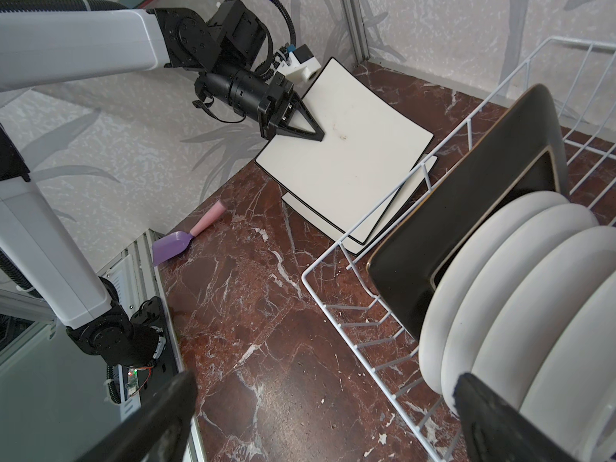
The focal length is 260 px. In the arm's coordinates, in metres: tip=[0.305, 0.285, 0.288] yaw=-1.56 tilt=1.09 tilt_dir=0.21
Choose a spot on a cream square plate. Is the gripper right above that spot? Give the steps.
Cream square plate: pixel (353, 161)
Spot straight below the gripper: (402, 409)
Gap right in the picture ≈ -0.014 m
Gap up in the picture ≈ 0.326 m
Picture right, in the arm's axes = (cos(yaw), sin(yaw)) = (cos(-1.56), sin(-1.56)) = (0.011, -1.000)
Picture up, in the arm's axes = (-sin(yaw), cos(yaw)) = (1.000, 0.011)
Move = gap right * picture right + gap up * picture up = -0.014 * (0.011, -1.000) + 0.326 * (1.000, 0.011) = (0.326, 0.018) m
Goal = tip + move = (0.305, 0.285) + (0.326, 0.018) = (0.631, 0.303) m
Distance to move = sqrt(0.326^2 + 0.018^2) = 0.326 m
Lined up (within 0.02 m)? 0.326 >= 0.02, so no
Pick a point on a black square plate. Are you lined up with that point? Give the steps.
Black square plate: pixel (462, 225)
Spot straight below the gripper: (402, 409)
Gap right in the picture ≈ 0.081 m
Gap up in the picture ≈ 0.100 m
Picture right, in the arm's axes = (cos(yaw), sin(yaw)) = (cos(-1.56), sin(-1.56)) = (0.011, -1.000)
Picture up, in the arm's axes = (-sin(yaw), cos(yaw)) = (1.000, 0.011)
Move = gap right * picture right + gap up * picture up = 0.081 * (0.011, -1.000) + 0.100 * (1.000, 0.011) = (0.101, -0.080) m
Goal = tip + move = (0.305, 0.285) + (0.101, -0.080) = (0.406, 0.205) m
Distance to move = sqrt(0.101^2 + (-0.080)^2) = 0.129 m
Lined up (within 0.02 m)? 0.129 >= 0.02, so no
